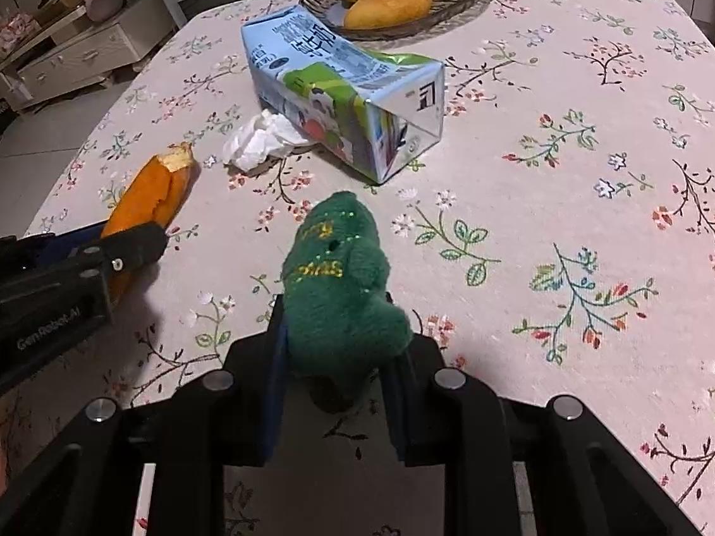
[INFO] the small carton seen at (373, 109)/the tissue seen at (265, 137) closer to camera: small carton
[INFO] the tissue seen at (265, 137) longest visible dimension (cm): 4
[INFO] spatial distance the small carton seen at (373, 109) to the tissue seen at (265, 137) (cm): 7
